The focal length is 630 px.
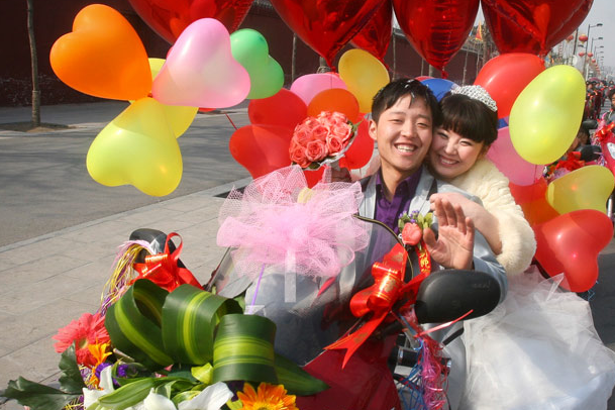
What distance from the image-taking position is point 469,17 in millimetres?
3457

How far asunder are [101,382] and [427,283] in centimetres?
79

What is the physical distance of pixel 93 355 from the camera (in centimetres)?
153

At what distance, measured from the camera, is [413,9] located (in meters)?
3.33

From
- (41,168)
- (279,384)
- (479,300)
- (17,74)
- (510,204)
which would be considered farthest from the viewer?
(17,74)

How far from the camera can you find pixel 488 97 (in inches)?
99.3

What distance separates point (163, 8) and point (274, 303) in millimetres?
1678

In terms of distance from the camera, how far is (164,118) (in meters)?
2.23

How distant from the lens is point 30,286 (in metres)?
4.62

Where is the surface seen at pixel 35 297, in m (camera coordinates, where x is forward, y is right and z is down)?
(4.43, -1.81, 0.62)

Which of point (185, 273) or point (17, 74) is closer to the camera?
point (185, 273)

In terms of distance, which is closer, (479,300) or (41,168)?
(479,300)

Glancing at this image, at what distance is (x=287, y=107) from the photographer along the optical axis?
2862 mm

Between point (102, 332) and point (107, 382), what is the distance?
288mm

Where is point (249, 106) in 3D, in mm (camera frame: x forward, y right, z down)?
(2825, -252, -436)

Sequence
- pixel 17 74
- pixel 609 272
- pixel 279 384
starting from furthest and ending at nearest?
1. pixel 17 74
2. pixel 609 272
3. pixel 279 384

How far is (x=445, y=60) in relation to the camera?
373cm

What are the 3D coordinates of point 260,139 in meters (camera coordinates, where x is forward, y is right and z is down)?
(2.71, -0.20, -0.28)

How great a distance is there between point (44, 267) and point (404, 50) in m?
26.6

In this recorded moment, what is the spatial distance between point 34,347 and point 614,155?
19.9ft

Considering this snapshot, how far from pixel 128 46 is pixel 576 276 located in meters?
2.04

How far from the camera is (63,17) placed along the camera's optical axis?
53.7ft

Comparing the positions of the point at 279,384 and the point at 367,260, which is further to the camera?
the point at 367,260
